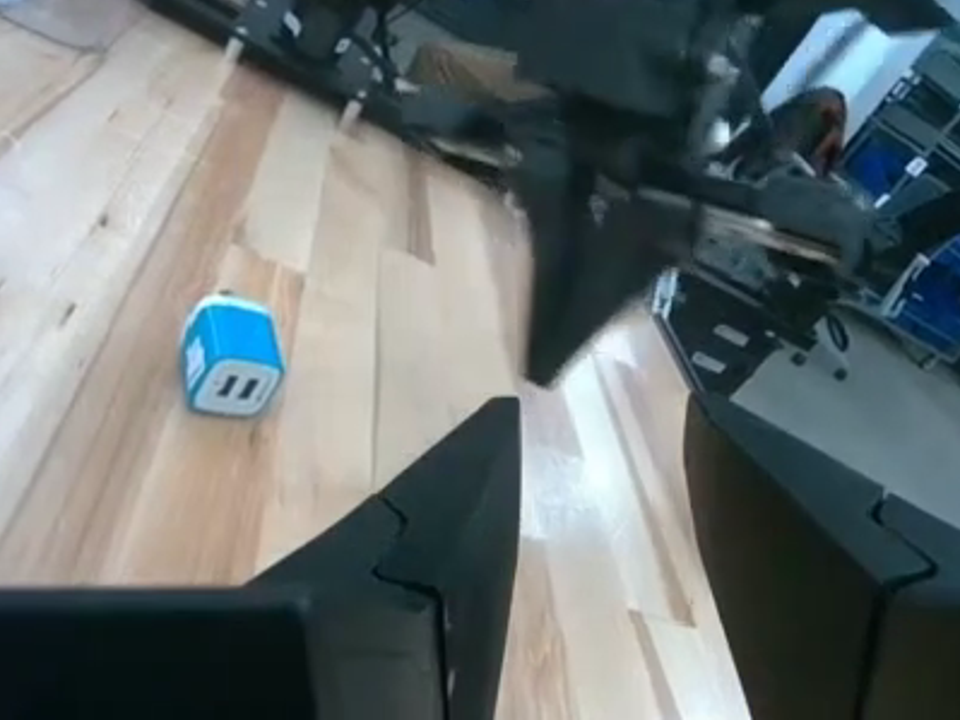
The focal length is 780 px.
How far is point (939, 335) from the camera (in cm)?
517.7
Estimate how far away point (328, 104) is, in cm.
68.0
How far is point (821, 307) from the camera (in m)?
0.910
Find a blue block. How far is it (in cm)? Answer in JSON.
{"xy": [234, 367], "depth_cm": 31.1}
